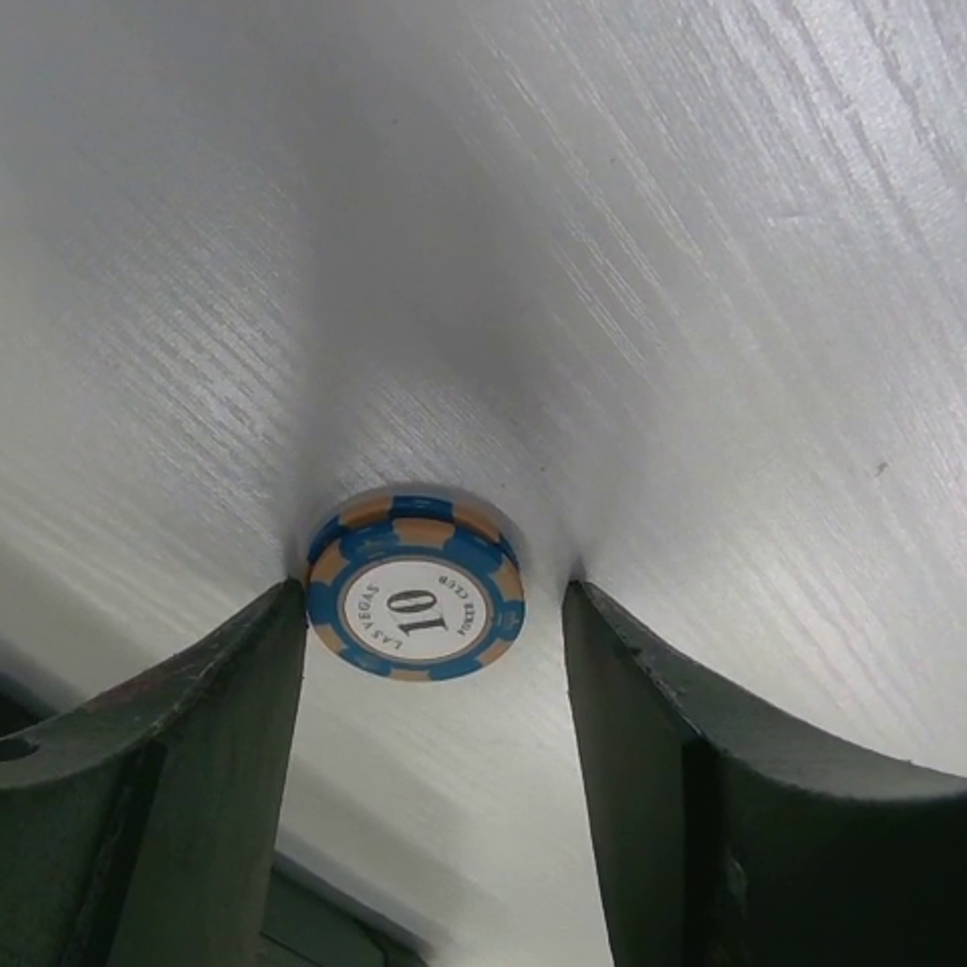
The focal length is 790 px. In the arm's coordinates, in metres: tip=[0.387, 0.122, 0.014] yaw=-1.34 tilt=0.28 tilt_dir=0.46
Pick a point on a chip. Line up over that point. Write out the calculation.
Chip: pixel (411, 575)
Spot straight below the gripper: (435, 597)
Gap right in the picture ≈ -0.003 m
Gap up in the picture ≈ 0.014 m
Picture right, in the arm's axes = (cos(yaw), sin(yaw)) = (cos(-1.34), sin(-1.34)) = (0.229, -0.973)
Picture up, in the arm's axes = (-sin(yaw), cos(yaw)) = (0.973, 0.229)
Move = gap right · picture right + gap up · picture up = -0.003 · (0.229, -0.973) + 0.014 · (0.973, 0.229) = (0.013, 0.006) m
New position = tip + move = (0.387, 0.122) + (0.013, 0.006) = (0.400, 0.128) m
Distance to move = √(0.013² + 0.006²) = 0.014 m
Lined up before the move (within 0.02 m)? 0.014 < 0.02, so yes
